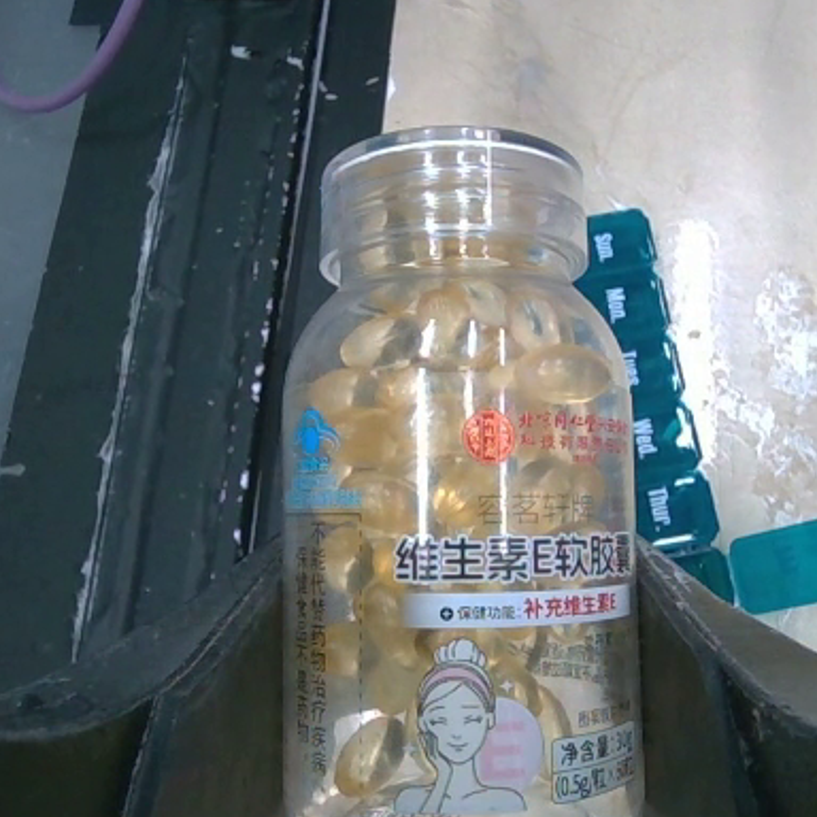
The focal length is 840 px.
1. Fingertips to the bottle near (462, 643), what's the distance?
About 5.2 cm
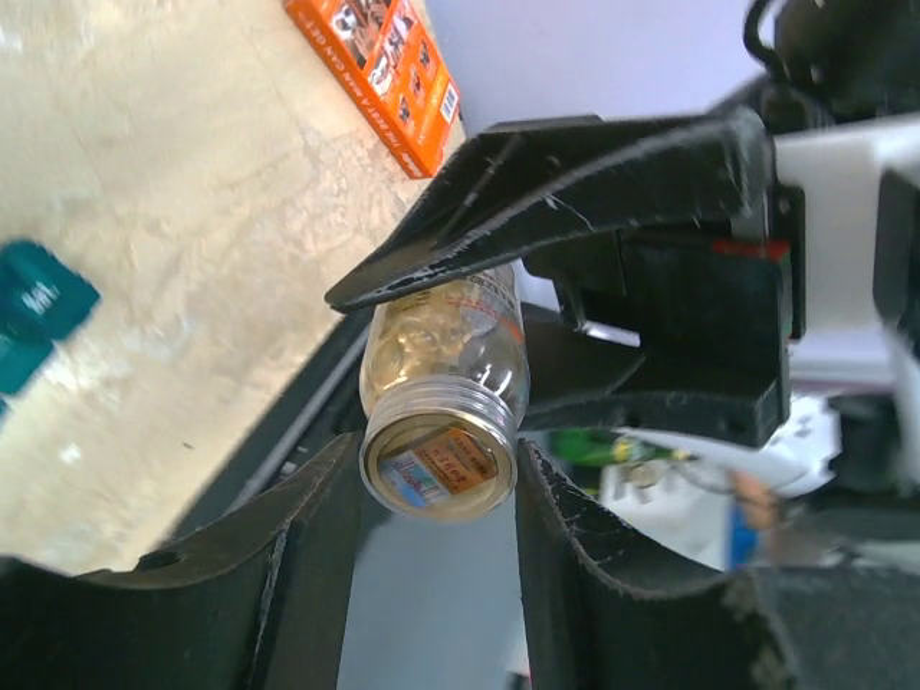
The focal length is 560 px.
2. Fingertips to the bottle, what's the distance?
About 2.0 cm
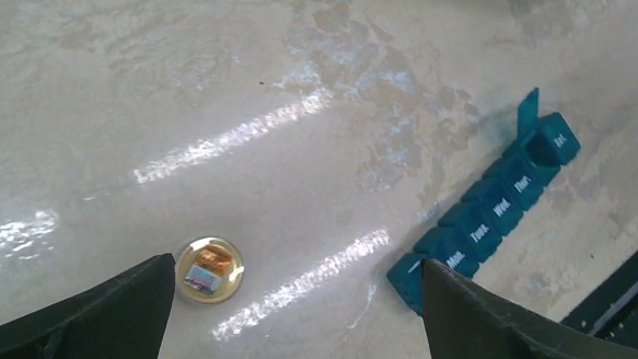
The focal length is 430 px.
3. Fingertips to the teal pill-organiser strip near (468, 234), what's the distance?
About 18.8 cm
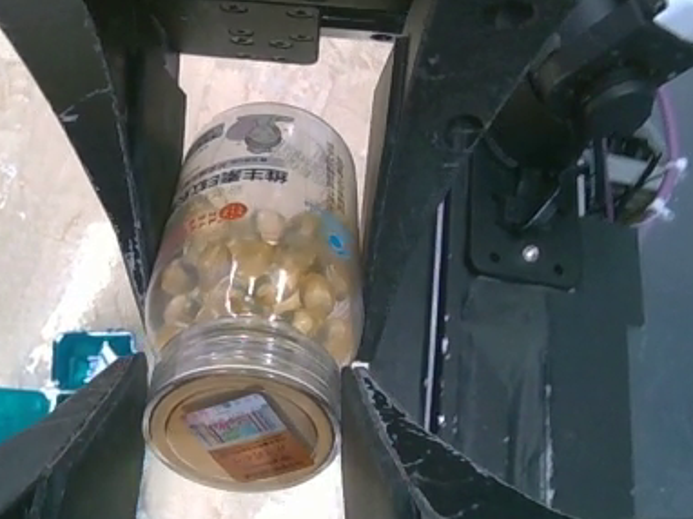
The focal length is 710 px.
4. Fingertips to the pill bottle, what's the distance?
About 1.8 cm
